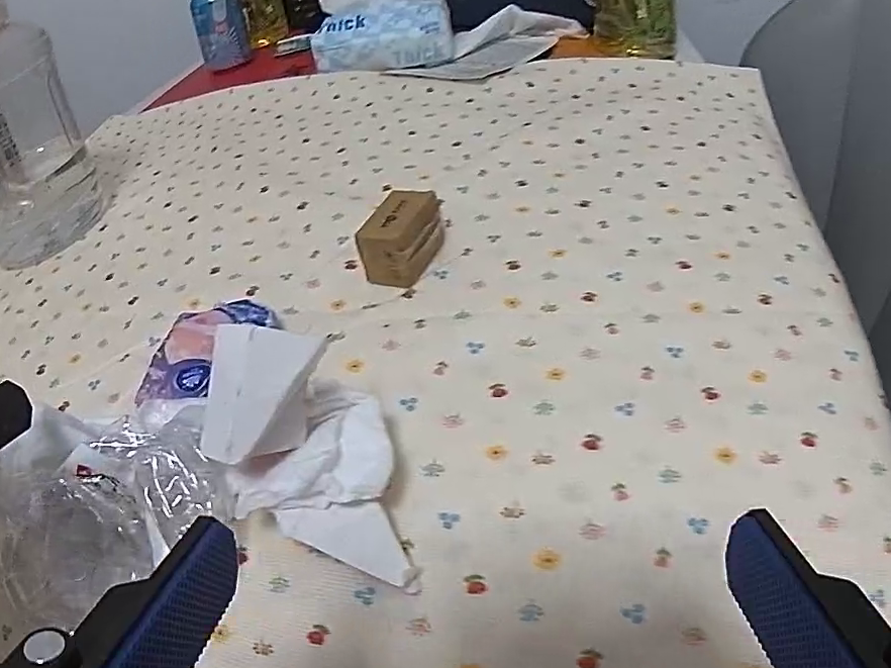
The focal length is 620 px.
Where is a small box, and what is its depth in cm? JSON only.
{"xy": [403, 236], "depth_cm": 30.3}
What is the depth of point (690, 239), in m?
0.33
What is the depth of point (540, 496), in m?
0.22
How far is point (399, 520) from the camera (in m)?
0.22
